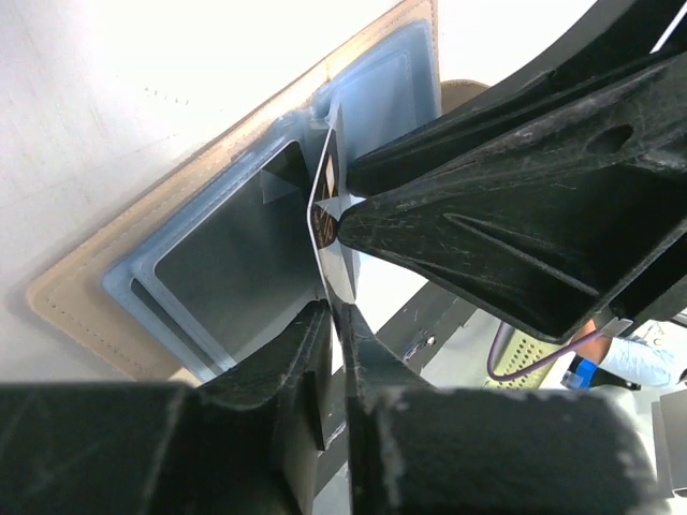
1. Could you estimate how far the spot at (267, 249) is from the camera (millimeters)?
135mm.
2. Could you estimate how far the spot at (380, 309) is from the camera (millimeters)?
253mm.
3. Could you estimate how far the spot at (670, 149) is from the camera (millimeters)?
95mm.
